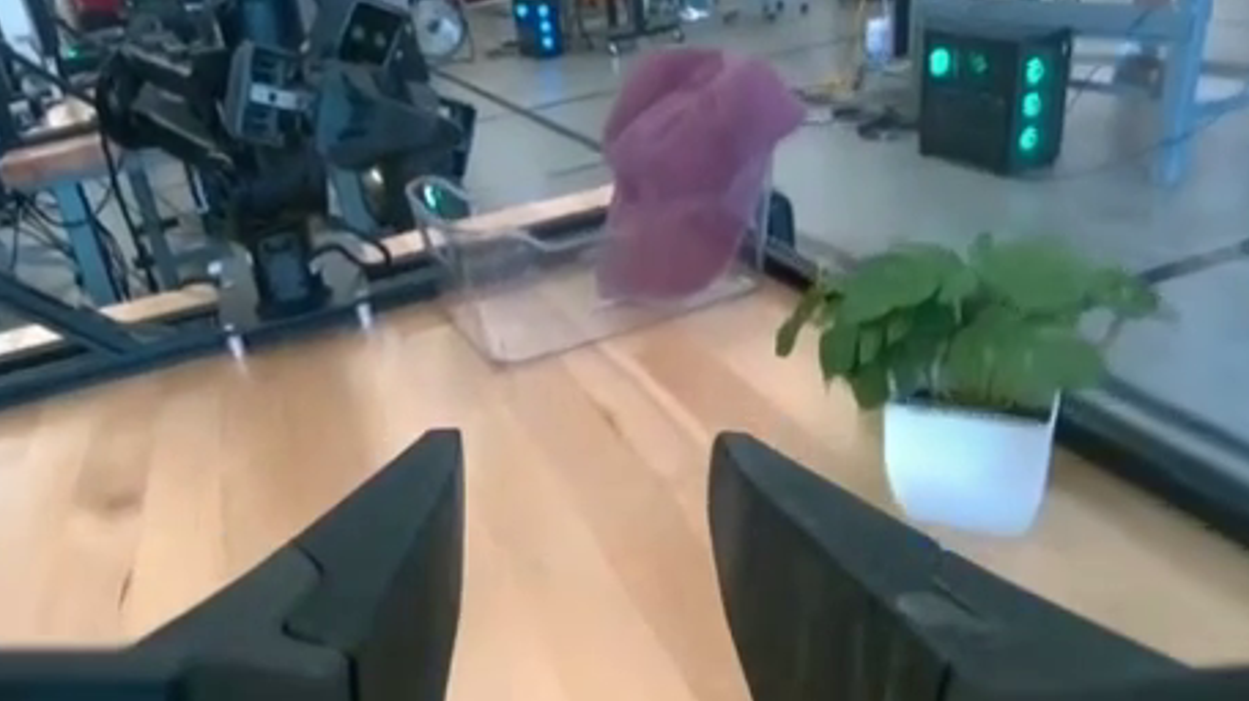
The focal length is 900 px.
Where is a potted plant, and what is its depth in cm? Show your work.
Location: (960, 335)
Edge pixels: (826, 278), (1056, 416)
Size in the image = sqrt((1056 - 826)^2 + (416 - 278)^2) = 268 px
Real size ≈ 10.8 cm
Distance = focal length * real size / size in the image = 900 * 10.8 / 268 = 36.3 cm
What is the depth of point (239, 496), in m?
0.541
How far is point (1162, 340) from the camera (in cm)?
206.2
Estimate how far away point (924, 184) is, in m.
3.186
